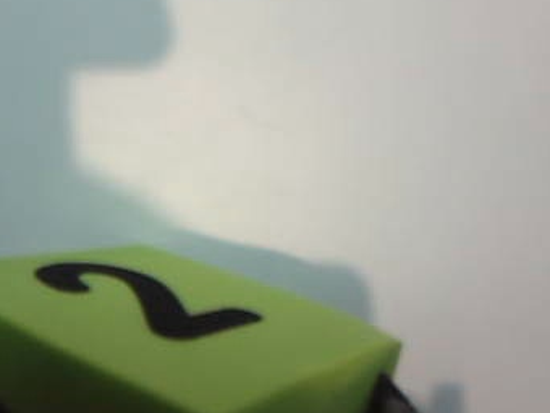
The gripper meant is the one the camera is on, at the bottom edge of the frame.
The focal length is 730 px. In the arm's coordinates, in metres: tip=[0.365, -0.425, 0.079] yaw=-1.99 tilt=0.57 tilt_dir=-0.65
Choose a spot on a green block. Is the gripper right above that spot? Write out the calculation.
Green block: at (136, 368)
Spot straight below the gripper: (134, 401)
Error right in the picture ≈ -0.002 m
Error up in the picture ≈ 0.011 m
Picture right, in the arm's axes = (cos(yaw), sin(yaw)) = (cos(-1.99), sin(-1.99)) = (-0.407, -0.913)
Picture up, in the arm's axes = (-sin(yaw), cos(yaw)) = (0.913, -0.407)
Move = error right × picture right + error up × picture up = -0.002 × (-0.407, -0.913) + 0.011 × (0.913, -0.407) = (0.011, -0.003) m
Goal = tip + move = (0.365, -0.425) + (0.011, -0.003) = (0.376, -0.428) m
Length of the move = √(0.011² + (-0.003)²) = 0.011 m
Lined up (within 0.02 m)? 0.011 < 0.02, so yes
